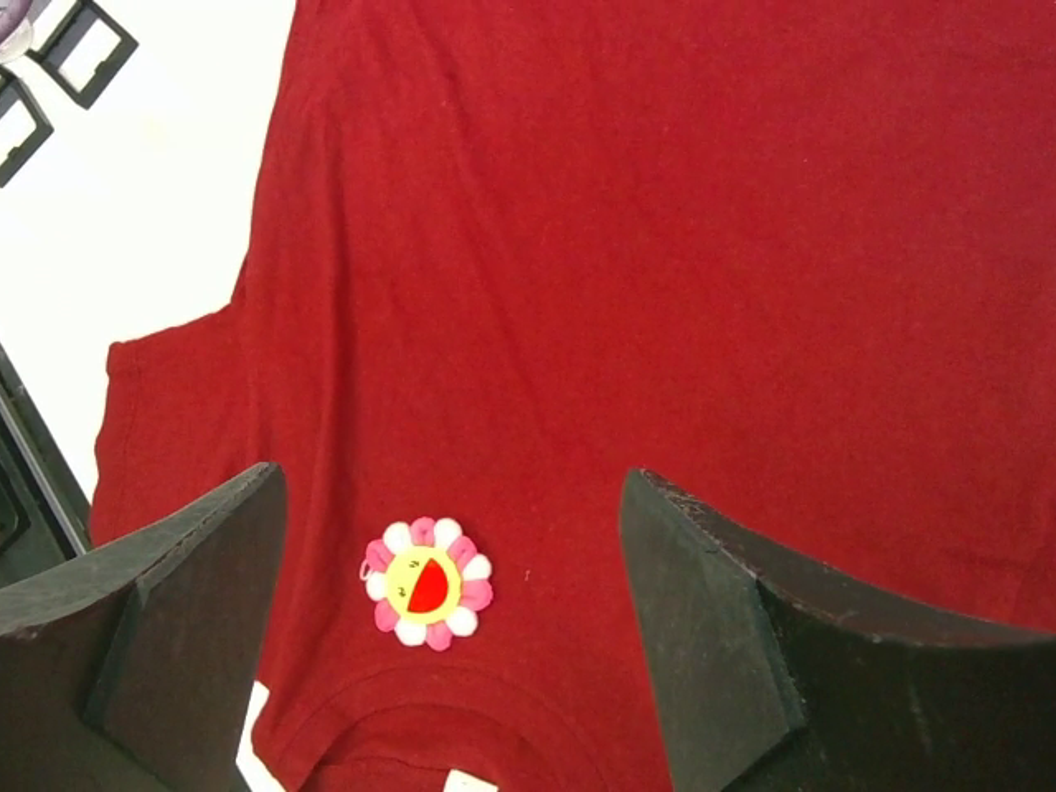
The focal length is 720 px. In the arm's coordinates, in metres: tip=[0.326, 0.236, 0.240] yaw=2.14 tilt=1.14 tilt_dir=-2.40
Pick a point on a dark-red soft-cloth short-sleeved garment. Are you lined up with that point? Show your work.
Dark-red soft-cloth short-sleeved garment: at (705, 240)
Spot straight below the gripper: (616, 534)
Offset right in the image ≈ 0.054 m
Offset up in the image ≈ 0.149 m
Image right, in the arm's axes = (cos(yaw), sin(yaw)) = (cos(2.14), sin(2.14)) = (-0.539, 0.842)
Image up, in the arm's axes = (-sin(yaw), cos(yaw)) = (-0.842, -0.539)
Move = offset right × image right + offset up × image up = 0.054 × (-0.539, 0.842) + 0.149 × (-0.842, -0.539) = (-0.155, -0.035) m
Target = tip + move = (0.326, 0.236) + (-0.155, -0.035) = (0.171, 0.201) m
Length of the move = √((-0.155)² + (-0.035)²) = 0.159 m
Lined up (within 0.02 m)? 0.159 ≥ 0.02, so no
